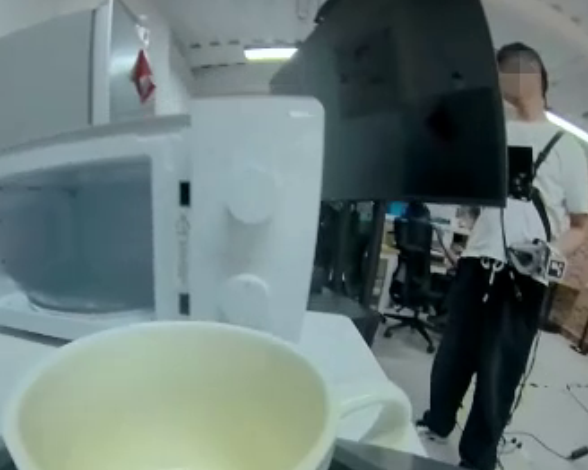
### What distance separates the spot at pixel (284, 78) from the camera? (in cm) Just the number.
138.4

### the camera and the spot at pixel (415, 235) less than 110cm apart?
No

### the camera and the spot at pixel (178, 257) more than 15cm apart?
Yes

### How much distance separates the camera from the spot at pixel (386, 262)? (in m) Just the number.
2.221

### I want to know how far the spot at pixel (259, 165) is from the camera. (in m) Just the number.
0.206

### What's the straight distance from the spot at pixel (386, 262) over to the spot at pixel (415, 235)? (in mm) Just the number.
339

